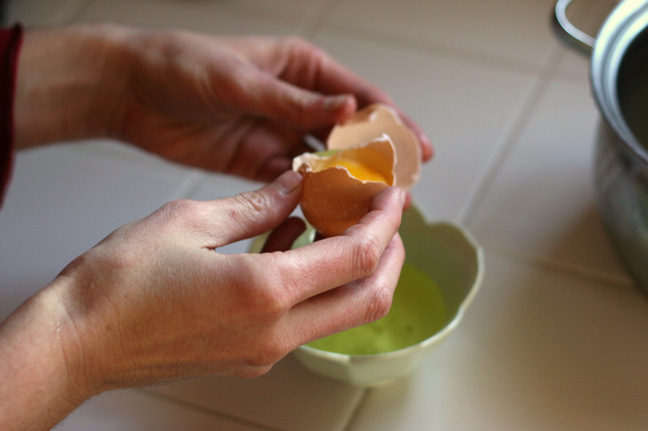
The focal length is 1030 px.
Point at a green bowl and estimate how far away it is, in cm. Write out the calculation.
Pixel: (450, 280)
Opposite edges: (340, 379), (470, 234)
Size in the image = sqrt((470 - 340)**2 + (379 - 234)**2) = 195 px
True size ~ 9.6 cm
Depth = focal length * true size / size in the image = 1030 * 9.6 / 195 = 50.7 cm
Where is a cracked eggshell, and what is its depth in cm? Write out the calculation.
Pixel: (341, 186)
Opposite edges: (304, 216), (392, 142)
Size in the image = sqrt((392 - 304)**2 + (216 - 142)**2) = 115 px
True size ~ 5.0 cm
Depth = focal length * true size / size in the image = 1030 * 5.0 / 115 = 44.8 cm
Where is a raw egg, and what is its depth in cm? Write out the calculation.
Pixel: (357, 167)
Opposite edges: (305, 217), (402, 122)
Size in the image = sqrt((402 - 305)**2 + (217 - 122)**2) = 136 px
True size ~ 6.1 cm
Depth = focal length * true size / size in the image = 1030 * 6.1 / 136 = 46.2 cm
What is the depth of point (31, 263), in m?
0.555
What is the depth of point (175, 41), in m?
0.569
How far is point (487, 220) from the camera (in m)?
0.588
